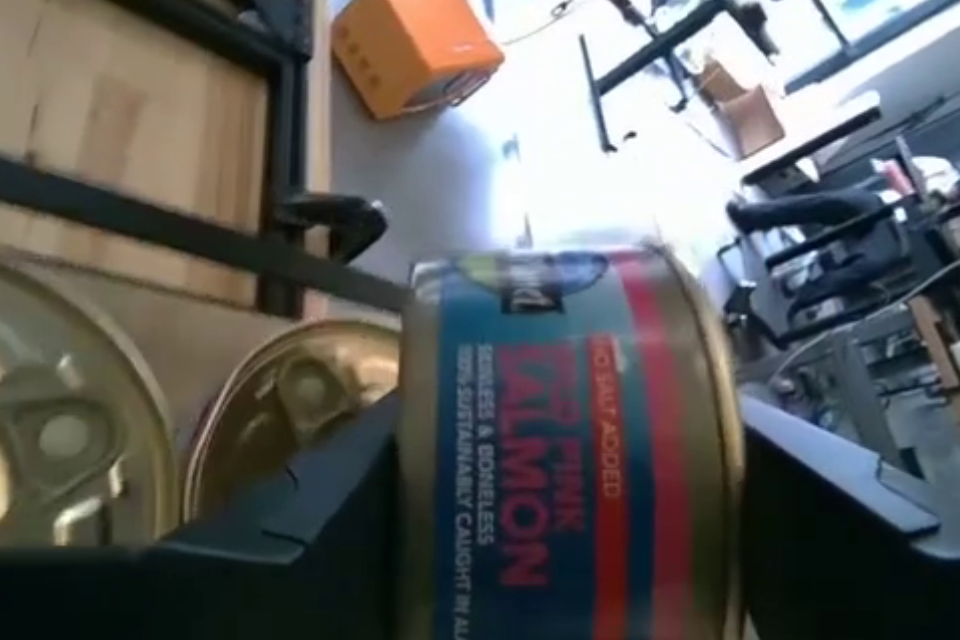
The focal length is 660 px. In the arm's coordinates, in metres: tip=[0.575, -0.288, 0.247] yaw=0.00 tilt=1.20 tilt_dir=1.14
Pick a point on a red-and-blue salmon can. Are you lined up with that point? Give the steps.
Red-and-blue salmon can: at (568, 460)
Going straight down, the gripper lands at: (63, 616)
Gap right in the image ≈ -0.020 m (measured in the arm's xy plane; from this camera angle, the point appears right of the landing spot)
Gap up in the image ≈ -0.020 m (measured in the arm's xy plane; from this camera angle, the point appears above the landing spot)
Image right, in the arm's axes = (cos(yaw), sin(yaw)) = (cos(0.00), sin(0.00)) = (1.000, 0.000)
Image up, in the arm's axes = (-sin(yaw), cos(yaw)) = (0.000, 1.000)
Move = gap right × image right + gap up × image up = -0.020 × (1.000, 0.000) + (-0.020) × (0.000, 1.000) = (-0.020, -0.020) m
Goal = tip + move = (0.575, -0.288) + (-0.020, -0.020) = (0.555, -0.308) m
Length of the move = √((-0.020)² + (-0.020)²) = 0.028 m
Lined up (within 0.02 m)? 0.028 ≥ 0.02, so no
